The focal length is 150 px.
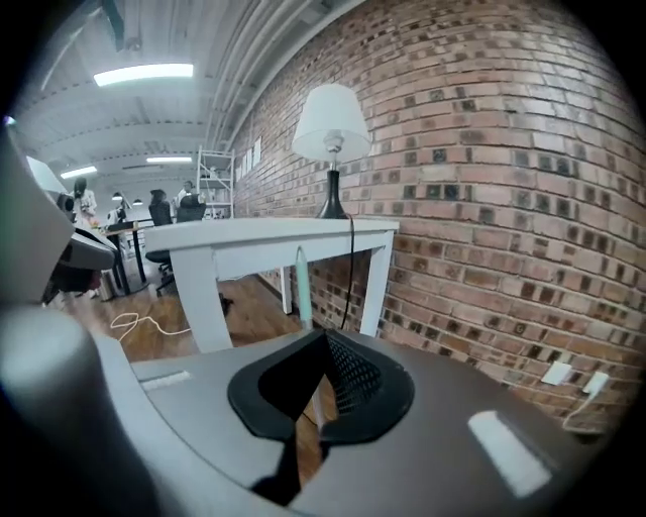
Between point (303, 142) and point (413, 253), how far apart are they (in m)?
0.500

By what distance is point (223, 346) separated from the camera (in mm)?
186

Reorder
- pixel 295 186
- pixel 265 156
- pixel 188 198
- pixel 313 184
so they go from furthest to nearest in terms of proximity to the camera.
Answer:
pixel 188 198, pixel 265 156, pixel 295 186, pixel 313 184

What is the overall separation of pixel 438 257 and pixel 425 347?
1.186 feet

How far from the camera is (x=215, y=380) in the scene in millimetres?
41

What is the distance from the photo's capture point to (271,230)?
20.4 cm

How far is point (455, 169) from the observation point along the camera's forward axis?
344 millimetres

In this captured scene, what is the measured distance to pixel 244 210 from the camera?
1911mm

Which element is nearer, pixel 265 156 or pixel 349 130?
pixel 349 130

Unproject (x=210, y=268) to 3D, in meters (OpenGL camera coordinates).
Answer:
(-0.142, -0.017, -0.162)

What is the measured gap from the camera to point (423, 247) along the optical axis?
1.527ft

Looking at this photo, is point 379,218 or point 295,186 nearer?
point 379,218

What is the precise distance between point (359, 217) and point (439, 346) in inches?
24.11

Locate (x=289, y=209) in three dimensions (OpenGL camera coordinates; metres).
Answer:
(-0.258, 0.322, -1.054)

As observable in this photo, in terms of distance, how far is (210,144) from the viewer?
271.2 centimetres

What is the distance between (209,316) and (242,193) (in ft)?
7.377

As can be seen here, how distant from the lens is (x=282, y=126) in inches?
39.60

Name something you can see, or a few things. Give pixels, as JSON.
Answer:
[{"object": "handle", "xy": [300, 279]}]
